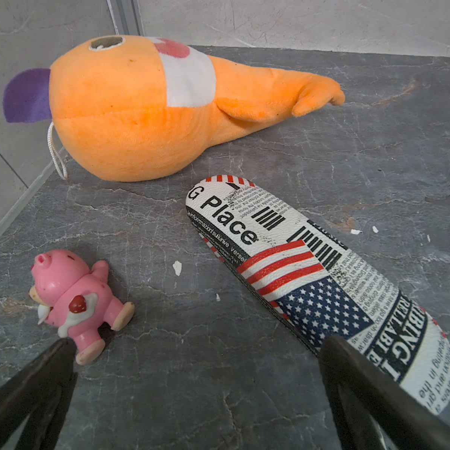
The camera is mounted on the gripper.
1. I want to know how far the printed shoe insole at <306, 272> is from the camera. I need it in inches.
5.2 inches
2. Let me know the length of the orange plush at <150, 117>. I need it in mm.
201 millimeters
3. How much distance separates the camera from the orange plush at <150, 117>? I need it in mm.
153 millimeters
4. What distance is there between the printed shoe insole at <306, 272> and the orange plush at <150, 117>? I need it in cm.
12.1 centimeters
